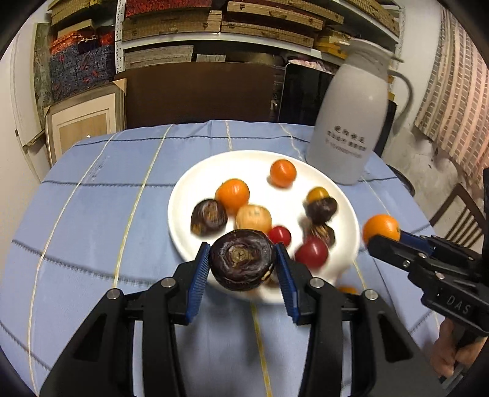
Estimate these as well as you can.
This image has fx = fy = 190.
**Question:** Grasp planning: width of the dark brown wrinkled fruit at column 243, row 254? Measure in cm. No need to be exact. Format: JSON
**Answer:** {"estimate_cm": 4}

**Question:** Kindly provide the distance between the white plate at column 250, row 165 and the jug at column 350, row 119. Measure in cm. No need to be exact. Format: JSON
**Answer:** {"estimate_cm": 20}

**Question:** What distance separates the dark brown wrinkled fruit at column 243, row 254 from the camera? Measure in cm. No need to be exact. Format: JSON
**Answer:** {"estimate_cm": 11}

